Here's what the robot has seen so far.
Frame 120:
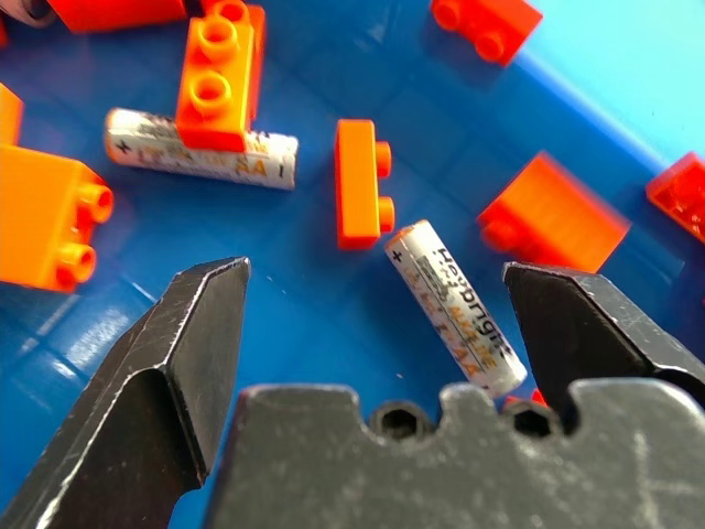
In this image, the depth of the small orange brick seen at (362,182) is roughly 13.0 centimeters.
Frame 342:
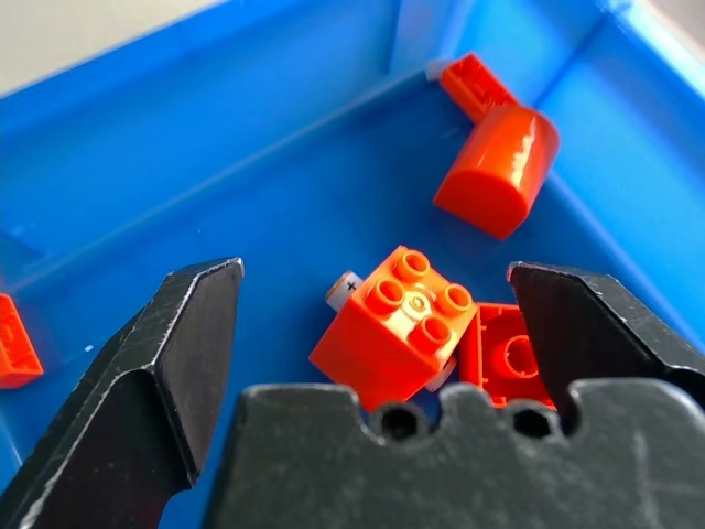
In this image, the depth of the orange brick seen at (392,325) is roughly 11.9 centimeters.
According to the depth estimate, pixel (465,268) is 16.0 centimeters from the camera.
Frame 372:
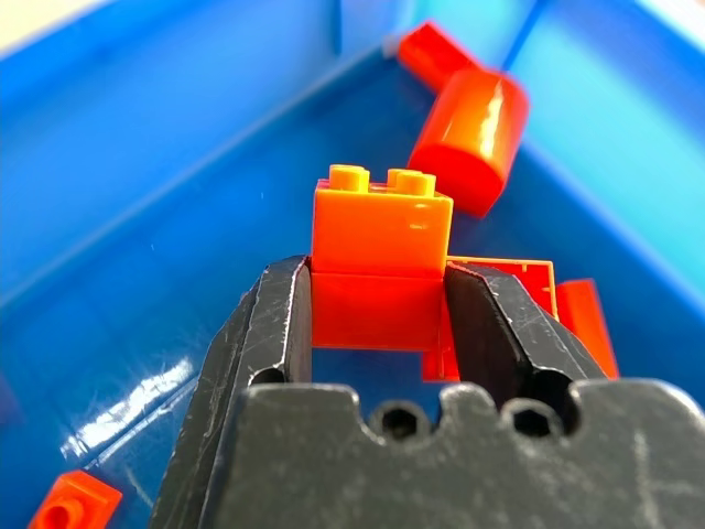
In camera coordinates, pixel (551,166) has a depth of 15.5 centimeters.
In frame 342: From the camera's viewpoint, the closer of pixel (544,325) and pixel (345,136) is pixel (544,325).
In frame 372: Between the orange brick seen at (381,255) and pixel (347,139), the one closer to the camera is the orange brick seen at (381,255).
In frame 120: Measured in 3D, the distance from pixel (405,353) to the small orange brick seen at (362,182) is 5.6 centimeters.
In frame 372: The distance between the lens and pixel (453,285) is 9.7 centimeters.
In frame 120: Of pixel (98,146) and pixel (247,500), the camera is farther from pixel (98,146).
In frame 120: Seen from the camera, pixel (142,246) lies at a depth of 13.5 centimeters.
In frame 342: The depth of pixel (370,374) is 12.8 centimeters.
